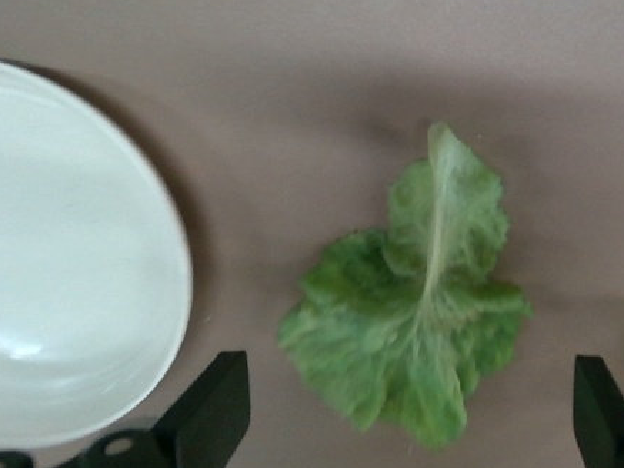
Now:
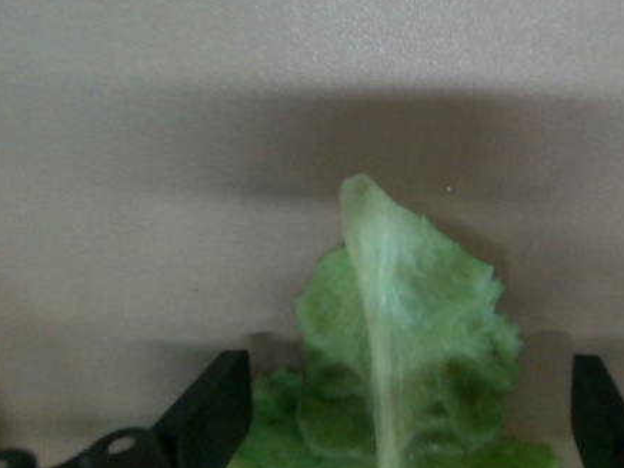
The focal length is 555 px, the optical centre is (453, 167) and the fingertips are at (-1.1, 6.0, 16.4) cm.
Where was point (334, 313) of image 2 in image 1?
[410, 196]
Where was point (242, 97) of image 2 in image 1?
[373, 72]
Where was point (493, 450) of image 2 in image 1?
[487, 284]
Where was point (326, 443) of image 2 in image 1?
[399, 265]
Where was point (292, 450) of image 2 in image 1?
[374, 273]
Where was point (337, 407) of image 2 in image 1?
[405, 248]
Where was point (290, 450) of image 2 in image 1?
[373, 273]
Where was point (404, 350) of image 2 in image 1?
[450, 215]
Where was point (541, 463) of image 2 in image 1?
[512, 292]
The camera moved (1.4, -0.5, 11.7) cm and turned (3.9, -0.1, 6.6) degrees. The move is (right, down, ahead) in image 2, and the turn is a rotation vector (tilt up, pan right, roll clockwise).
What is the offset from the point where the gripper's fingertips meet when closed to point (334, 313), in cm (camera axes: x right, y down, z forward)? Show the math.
Same point in image 1: (410, 196)
Lens distortion: small
Corrected for the turn = (410, 196) rotated by (-3.9, 0.1, -6.6) degrees = (417, 239)
Disparity in x = 417 − 334 = 83 px
Pixels from centre = 417 − 453 = -36 px
Depth = (focal length × move right − pixels from centre × move ahead) / disparity = (555 × 1.4 − (-36) × 11.7) / 83 = (777 − (-421.2)) / 83 = 1198.2 / 83 = 14.4 cm
Right of the camera = (x − centre x) × depth / focal length = (334 − 453) × 14.4 / 555 = -3.1 cm
Down from the camera = (y − centre y) × depth / focal length = (313 − 167) × 14.4 / 555 = 3.8 cm
From the fingertips = (right, down, depth) − fingertips = (-3.1, 3.8, 14.4) − (-1.1, 6.0, 16.4) = (-2.0, -2.2, -2.0) cm
Would the fingertips close on that exact spot? no
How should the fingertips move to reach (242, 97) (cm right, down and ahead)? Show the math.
Same point in image 1: (373, 72)
Lens distortion: small
Corrected for the turn = (373, 72) rotated by (-3.9, 0.1, -6.6) degrees = (367, 120)
Disparity in x = 367 − 242 = 125 px
Pixels from centre = 367 − 453 = -86 px
Depth = (focal length × move right − pixels from centre × move ahead) / disparity = (555 × 1.4 − (-86) × 11.7) / 125 = (777 − (-1006.2)) / 125 = 1783.2 / 125 = 14.3 cm
Right of the camera = (x − centre x) × depth / focal length = (242 − 453) × 14.3 / 555 = -5.4 cm
Down from the camera = (y − centre y) × depth / focal length = (97 − 167) × 14.3 / 555 = -1.8 cm
From the fingertips = (right, down, depth) − fingertips = (-5.4, -1.8, 14.3) − (-1.1, 6.0, 16.4) = (-4.3, -7.8, -2.1) cm
Would the fingertips close on that exact spot? no
